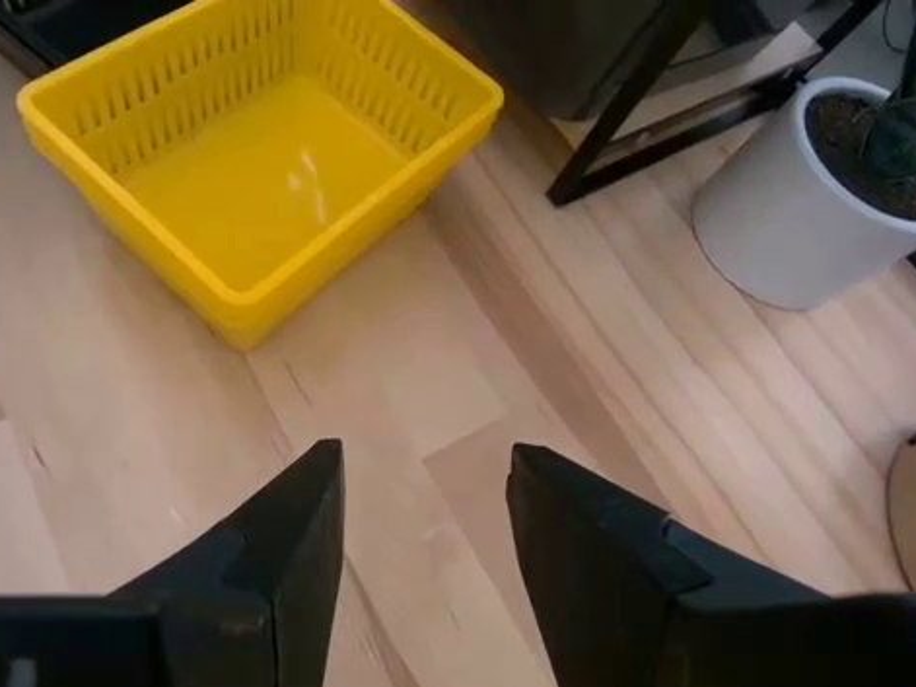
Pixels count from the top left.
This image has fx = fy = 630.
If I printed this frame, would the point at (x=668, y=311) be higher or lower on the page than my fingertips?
higher
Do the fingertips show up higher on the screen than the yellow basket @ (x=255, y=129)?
no
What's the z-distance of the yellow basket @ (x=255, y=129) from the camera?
~12.3 in
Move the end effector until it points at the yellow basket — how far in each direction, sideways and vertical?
left by 2.8 in and up by 2.0 in
